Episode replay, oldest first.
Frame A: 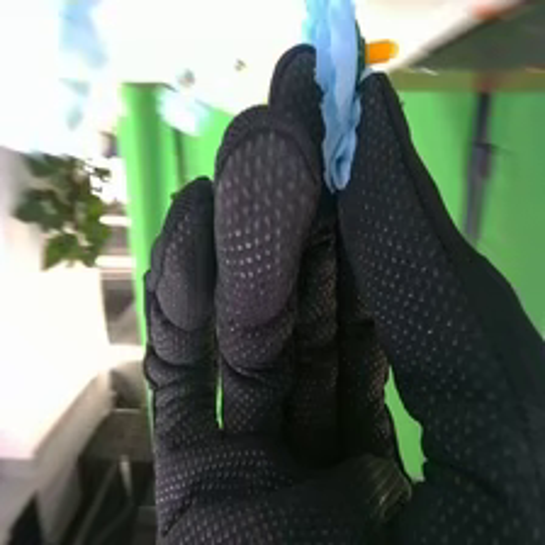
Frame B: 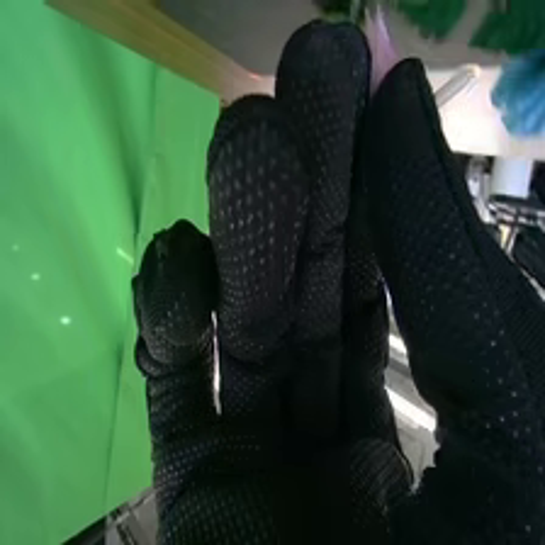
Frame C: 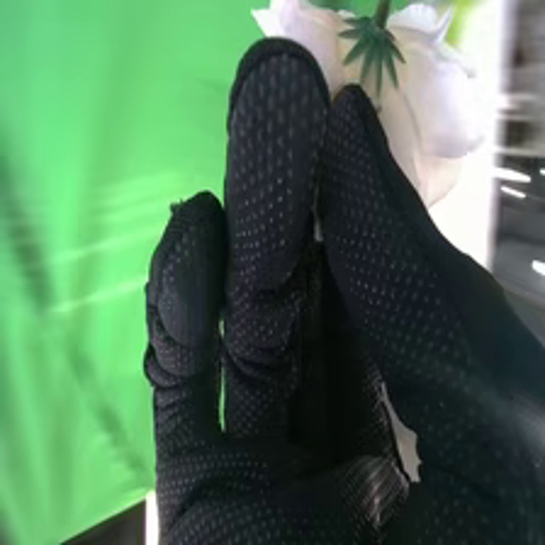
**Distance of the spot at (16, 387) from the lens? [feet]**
approximately 3.2 ft

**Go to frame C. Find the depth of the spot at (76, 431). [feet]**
approximately 3.3 ft

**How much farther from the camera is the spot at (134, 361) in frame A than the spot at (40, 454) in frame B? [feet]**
7.8 ft

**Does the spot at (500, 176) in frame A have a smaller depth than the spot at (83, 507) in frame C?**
no

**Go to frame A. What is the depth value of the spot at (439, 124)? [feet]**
approximately 3.6 ft

